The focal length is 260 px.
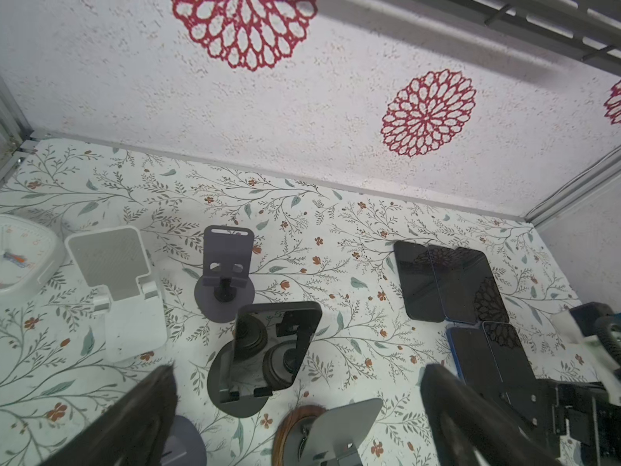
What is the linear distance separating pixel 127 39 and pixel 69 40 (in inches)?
3.31

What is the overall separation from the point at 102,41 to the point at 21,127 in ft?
0.80

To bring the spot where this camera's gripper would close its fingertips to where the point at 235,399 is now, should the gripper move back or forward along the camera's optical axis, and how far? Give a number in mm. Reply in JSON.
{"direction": "forward", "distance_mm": 181}

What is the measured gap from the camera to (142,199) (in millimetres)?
427

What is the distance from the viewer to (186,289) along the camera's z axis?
14.59 inches

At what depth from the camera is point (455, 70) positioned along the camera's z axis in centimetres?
44.0

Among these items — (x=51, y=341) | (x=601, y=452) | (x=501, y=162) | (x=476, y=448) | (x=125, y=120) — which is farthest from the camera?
(x=501, y=162)

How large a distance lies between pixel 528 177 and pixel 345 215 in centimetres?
47.5

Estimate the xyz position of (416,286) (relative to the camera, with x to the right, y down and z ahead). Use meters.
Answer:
(0.188, 0.090, 0.468)

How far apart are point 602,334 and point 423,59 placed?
40.9cm

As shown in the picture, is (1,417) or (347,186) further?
(347,186)

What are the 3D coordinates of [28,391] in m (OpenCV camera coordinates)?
(-0.299, 0.158, 0.271)

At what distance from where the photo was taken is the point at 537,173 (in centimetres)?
62.2

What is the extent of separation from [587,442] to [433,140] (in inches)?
18.42

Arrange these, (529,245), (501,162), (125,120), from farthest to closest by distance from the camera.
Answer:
(529,245), (501,162), (125,120)

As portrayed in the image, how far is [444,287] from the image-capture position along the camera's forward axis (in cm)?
48.5

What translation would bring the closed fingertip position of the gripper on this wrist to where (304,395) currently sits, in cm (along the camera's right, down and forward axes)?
(-0.7, 14.7, 24.1)

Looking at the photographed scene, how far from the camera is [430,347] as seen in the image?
16.47 inches

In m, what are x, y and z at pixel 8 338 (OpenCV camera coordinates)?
(-0.342, 0.112, 0.289)

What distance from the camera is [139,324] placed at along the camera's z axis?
0.32 meters

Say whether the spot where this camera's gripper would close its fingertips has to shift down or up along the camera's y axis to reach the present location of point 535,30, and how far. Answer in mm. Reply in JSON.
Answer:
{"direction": "up", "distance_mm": 270}

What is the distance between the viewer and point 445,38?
15.81 inches

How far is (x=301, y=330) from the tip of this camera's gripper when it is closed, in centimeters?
13.4

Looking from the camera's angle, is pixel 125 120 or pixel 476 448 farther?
pixel 125 120

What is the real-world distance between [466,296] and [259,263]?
1.253 ft

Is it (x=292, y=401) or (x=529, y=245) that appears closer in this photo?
(x=292, y=401)

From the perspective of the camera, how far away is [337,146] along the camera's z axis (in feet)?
1.78
